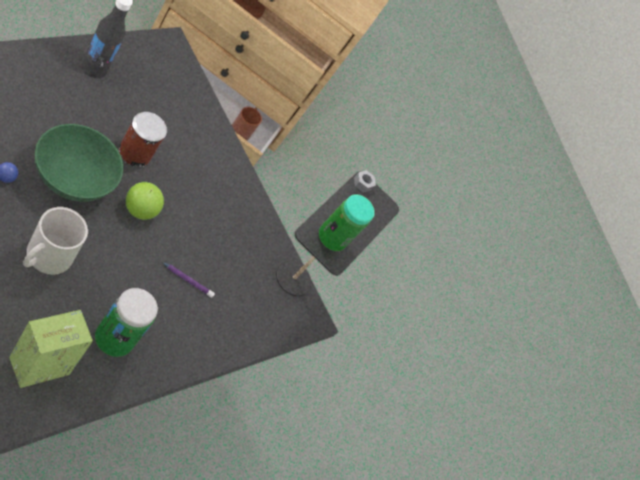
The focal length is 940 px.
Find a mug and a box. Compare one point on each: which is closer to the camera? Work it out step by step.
Mug: pixel (59, 233), depth ~ 187.6 cm
Box: pixel (50, 348), depth ~ 159.8 cm
Depths: 159.8 < 187.6
Answer: box
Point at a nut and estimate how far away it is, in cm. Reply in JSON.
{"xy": [368, 180], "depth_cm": 198.9}
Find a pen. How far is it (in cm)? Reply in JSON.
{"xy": [189, 279], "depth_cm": 197.3}
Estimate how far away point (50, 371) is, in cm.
169.1
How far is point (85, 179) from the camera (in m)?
1.983
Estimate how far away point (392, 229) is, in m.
3.201
